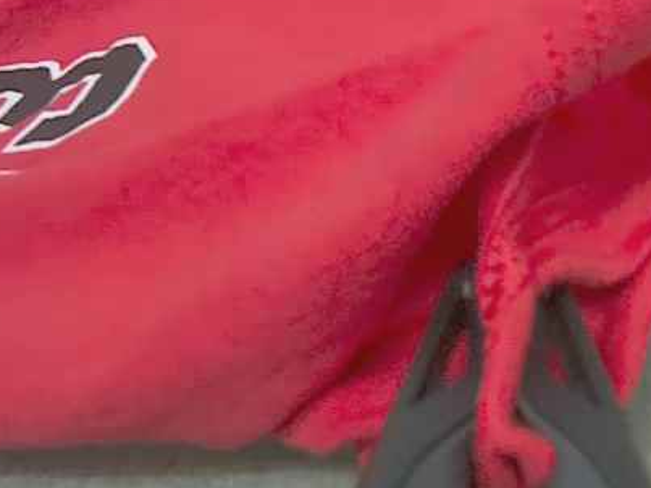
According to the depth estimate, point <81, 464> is 14.8 cm from the camera.
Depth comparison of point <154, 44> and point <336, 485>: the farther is point <154, 44>.
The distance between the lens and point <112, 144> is 17.8 cm.
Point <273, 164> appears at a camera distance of 16.3 cm.
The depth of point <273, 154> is 16.3 cm.
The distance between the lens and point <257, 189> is 16.1 cm.
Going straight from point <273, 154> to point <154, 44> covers 7.5 cm.
